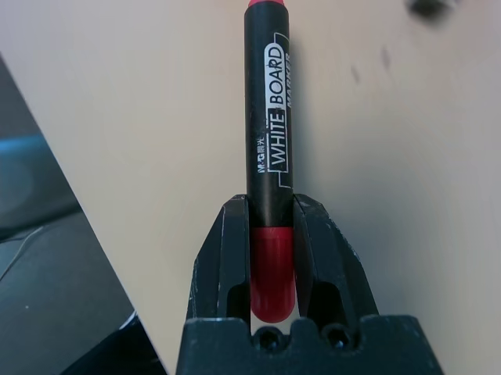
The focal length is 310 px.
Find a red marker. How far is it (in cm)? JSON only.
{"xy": [268, 144], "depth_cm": 11.9}
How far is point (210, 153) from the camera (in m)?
0.151
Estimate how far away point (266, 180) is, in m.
0.119
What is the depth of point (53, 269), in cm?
28.7
